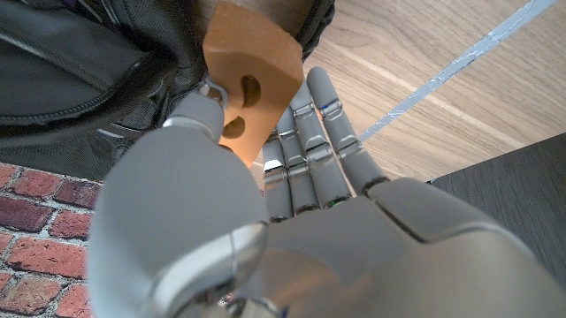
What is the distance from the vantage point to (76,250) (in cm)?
46.9

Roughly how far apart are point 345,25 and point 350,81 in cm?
7.3

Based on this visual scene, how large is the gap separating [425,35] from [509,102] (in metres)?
0.162

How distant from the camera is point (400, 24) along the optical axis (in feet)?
0.683

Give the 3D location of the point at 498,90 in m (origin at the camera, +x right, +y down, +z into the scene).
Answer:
(0.278, -0.086, 0.249)

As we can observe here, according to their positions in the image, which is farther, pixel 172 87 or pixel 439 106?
pixel 439 106

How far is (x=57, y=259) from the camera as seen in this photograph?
454 mm

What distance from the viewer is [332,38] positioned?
23.1 centimetres

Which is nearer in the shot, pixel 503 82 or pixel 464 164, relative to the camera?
pixel 503 82

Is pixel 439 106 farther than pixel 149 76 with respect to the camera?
Yes

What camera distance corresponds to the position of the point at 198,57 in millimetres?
214

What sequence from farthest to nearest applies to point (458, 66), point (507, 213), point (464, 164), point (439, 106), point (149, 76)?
point (507, 213), point (464, 164), point (439, 106), point (458, 66), point (149, 76)

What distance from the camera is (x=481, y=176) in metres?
1.280

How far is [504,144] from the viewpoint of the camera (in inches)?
12.64

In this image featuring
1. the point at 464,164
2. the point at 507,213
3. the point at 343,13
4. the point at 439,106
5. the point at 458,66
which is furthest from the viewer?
the point at 507,213

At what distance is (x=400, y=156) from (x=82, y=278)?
2.431ft

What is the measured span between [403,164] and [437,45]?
0.819ft

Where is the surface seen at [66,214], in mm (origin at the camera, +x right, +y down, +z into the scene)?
(-530, 115, 492)

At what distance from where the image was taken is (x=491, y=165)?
1262 mm

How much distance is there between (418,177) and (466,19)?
33.0 cm

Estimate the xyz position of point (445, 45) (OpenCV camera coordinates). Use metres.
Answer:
(0.184, -0.121, 0.217)

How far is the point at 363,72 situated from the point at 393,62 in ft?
0.113

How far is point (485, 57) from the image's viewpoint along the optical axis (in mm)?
221
